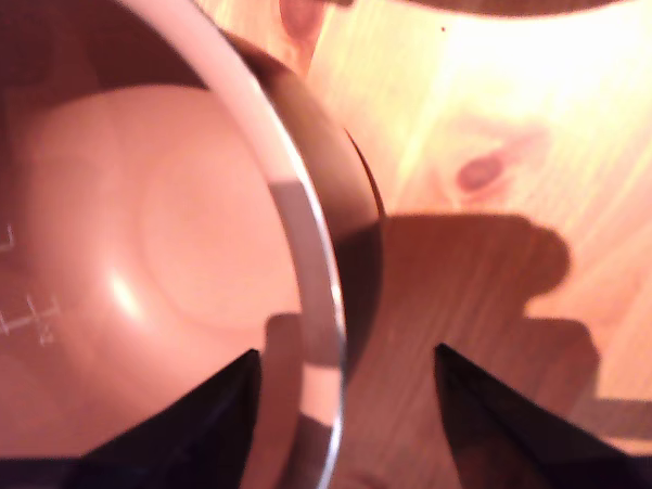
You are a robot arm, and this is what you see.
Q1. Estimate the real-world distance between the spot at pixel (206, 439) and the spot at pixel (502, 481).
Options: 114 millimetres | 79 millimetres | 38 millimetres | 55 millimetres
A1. 55 millimetres

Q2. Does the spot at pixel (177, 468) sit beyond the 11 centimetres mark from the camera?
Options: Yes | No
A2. No

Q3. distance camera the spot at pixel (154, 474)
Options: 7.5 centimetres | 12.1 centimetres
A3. 7.5 centimetres

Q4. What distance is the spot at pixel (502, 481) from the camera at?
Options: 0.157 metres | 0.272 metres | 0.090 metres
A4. 0.090 metres

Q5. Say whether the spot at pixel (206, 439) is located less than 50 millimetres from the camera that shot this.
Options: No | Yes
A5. No

